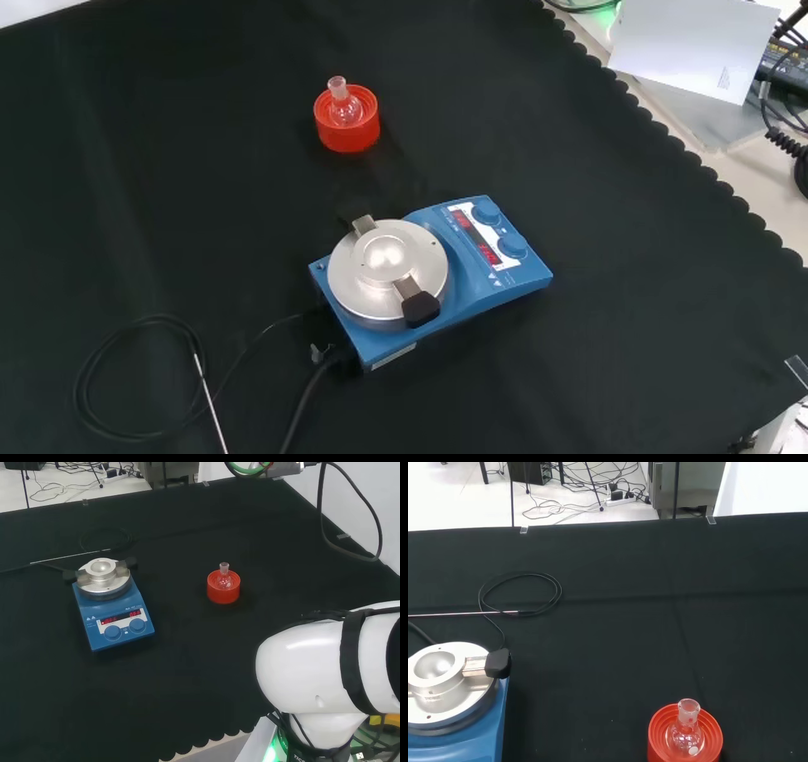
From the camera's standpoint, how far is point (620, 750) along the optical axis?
1.786ft

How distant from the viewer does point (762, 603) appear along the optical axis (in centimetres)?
78.1

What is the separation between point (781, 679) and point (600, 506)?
7.225 ft

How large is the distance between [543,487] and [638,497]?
713mm

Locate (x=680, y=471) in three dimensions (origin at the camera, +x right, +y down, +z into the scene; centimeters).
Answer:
(39.3, -76.6, 215.4)

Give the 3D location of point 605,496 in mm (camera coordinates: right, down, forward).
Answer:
(-20, -813, 2776)

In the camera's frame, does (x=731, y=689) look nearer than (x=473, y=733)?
No

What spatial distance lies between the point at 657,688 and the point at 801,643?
0.279 meters

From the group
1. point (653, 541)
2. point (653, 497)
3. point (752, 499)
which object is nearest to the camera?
point (653, 541)

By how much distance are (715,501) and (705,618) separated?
1673 mm

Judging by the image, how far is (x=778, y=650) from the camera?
2.240 feet

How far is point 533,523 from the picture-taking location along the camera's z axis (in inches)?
98.23

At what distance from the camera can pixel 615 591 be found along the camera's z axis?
822mm

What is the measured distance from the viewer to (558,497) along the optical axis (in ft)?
9.081

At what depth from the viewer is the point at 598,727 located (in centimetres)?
57.3

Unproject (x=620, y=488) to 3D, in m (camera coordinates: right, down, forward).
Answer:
(0.091, -0.898, 2.877)

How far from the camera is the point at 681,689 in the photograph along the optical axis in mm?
623

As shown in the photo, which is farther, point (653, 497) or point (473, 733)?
point (653, 497)

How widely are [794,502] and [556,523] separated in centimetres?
149.5

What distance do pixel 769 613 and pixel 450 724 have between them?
586 mm

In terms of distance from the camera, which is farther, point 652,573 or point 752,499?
point 752,499

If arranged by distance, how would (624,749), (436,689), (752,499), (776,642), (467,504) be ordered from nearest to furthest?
(436,689), (624,749), (776,642), (752,499), (467,504)

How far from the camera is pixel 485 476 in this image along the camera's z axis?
2.925m
